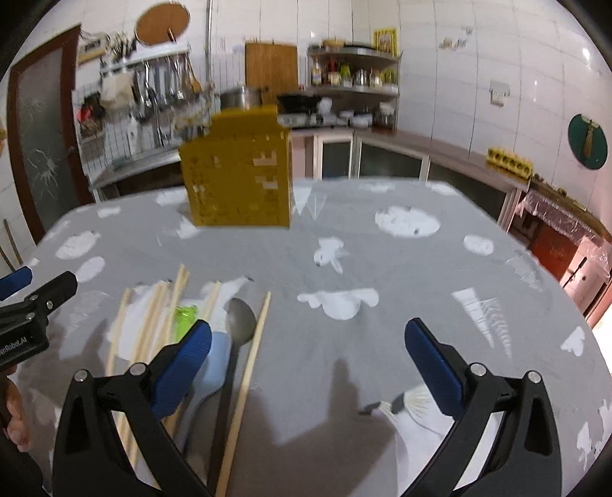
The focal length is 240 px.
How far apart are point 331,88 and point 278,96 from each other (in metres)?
0.506

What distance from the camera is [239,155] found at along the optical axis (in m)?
0.274

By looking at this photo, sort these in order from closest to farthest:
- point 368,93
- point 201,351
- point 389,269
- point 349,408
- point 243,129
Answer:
point 201,351
point 349,408
point 389,269
point 243,129
point 368,93

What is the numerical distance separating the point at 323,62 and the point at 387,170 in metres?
1.094

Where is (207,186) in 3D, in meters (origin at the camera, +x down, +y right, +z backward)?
(-0.090, -0.137, -0.299)

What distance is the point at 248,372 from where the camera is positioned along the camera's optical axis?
0.521 ft

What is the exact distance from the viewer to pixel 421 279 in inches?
9.53

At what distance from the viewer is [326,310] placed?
0.695 feet

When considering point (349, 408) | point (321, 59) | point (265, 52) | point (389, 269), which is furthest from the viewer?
point (321, 59)

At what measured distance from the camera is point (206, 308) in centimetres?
20.9

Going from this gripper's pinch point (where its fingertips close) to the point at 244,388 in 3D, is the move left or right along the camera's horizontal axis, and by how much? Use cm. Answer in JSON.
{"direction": "left", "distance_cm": 4.6}

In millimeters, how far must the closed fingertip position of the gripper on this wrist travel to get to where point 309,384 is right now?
66

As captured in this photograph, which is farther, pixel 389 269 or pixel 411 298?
pixel 389 269

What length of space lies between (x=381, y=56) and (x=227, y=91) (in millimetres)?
1196

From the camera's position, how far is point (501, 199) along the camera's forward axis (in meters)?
0.807

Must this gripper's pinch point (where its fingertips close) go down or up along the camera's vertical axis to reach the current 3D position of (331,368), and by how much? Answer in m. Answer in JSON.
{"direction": "down", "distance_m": 0.053}

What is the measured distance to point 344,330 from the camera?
193 millimetres

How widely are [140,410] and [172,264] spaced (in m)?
0.253

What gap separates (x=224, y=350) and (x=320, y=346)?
7.7cm

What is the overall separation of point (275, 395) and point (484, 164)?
1301 millimetres

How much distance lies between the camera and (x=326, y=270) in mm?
257

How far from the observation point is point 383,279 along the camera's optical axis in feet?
0.801

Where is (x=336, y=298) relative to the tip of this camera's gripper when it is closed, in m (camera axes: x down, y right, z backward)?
(0.010, 0.028, -0.094)

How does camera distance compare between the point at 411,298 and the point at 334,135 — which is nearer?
the point at 411,298

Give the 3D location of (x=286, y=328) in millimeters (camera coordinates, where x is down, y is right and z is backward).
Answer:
(66, -17, -195)

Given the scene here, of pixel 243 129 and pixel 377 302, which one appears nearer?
pixel 377 302

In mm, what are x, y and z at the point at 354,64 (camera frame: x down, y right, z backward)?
(-1547, 399, -1476)
